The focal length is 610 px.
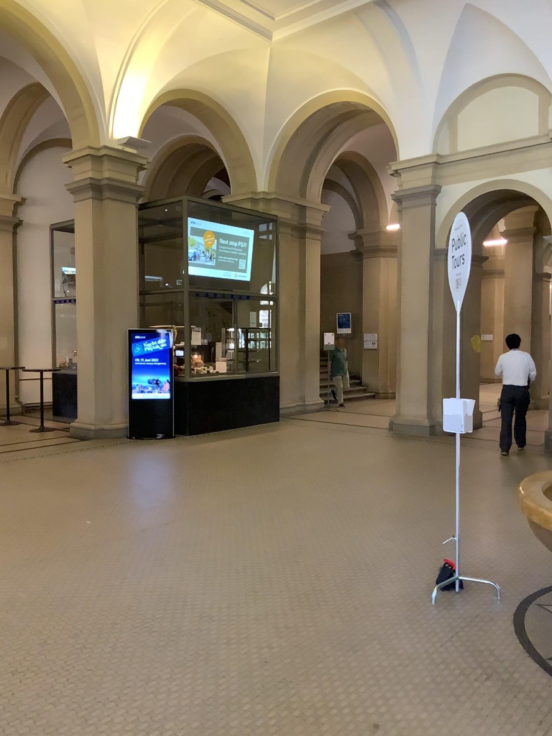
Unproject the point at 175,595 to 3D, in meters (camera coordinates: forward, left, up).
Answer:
(3.89, 0.63, -1.49)

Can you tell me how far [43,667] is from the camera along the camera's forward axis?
3.04 m

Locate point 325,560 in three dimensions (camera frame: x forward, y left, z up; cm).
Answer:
(447, -37, -146)

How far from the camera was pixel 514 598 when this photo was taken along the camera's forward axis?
386cm

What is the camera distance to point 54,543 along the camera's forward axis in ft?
15.6

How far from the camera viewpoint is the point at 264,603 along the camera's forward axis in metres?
3.76

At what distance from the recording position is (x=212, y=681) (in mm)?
2934

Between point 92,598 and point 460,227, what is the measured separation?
333 cm

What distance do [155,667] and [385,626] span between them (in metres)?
1.29

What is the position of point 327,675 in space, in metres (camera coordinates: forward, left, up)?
(2.98, -0.26, -1.54)

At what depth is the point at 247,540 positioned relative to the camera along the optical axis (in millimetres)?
4891

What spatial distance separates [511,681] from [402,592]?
102cm

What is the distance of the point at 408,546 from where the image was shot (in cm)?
472

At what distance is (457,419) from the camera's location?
12.9 ft

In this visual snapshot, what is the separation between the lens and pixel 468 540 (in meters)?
4.90
